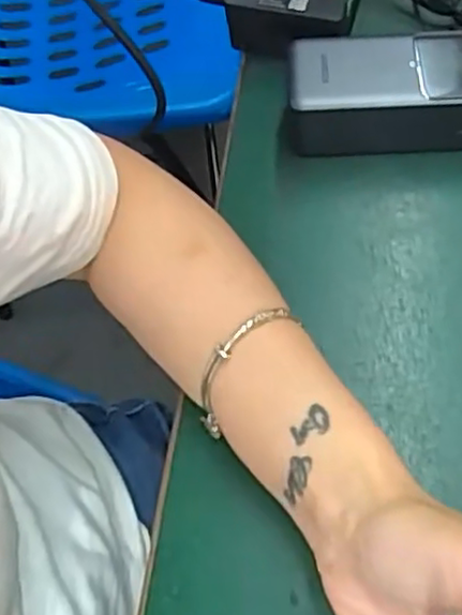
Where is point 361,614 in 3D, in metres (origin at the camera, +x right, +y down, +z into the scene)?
(0.048, 0.104, 0.271)

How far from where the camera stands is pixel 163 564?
353mm

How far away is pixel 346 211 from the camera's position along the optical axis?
39.8cm

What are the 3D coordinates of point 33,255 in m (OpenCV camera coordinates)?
(-0.088, -0.026, 0.329)

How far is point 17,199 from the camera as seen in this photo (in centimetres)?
30.2

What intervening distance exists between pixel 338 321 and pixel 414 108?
123 mm

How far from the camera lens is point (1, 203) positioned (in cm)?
29.6

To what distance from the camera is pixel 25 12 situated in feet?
3.088

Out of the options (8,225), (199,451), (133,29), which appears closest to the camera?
(8,225)

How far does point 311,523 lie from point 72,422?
28.7 centimetres

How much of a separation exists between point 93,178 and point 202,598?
193mm

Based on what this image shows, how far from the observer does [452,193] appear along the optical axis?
1.303 ft

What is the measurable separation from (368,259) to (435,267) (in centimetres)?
3.7

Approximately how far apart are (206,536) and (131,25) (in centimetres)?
73.1

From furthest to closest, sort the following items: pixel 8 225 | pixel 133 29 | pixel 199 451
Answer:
pixel 133 29 > pixel 199 451 > pixel 8 225

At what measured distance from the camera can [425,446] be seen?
1.140 ft

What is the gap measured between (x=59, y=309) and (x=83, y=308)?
0.038m

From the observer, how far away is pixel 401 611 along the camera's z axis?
0.256 m

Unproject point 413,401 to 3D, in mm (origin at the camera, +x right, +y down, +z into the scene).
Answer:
(91, 44, 355)

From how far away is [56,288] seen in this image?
122.5cm

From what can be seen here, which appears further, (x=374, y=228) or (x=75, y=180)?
(x=374, y=228)

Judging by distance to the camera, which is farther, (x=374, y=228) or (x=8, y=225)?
(x=374, y=228)
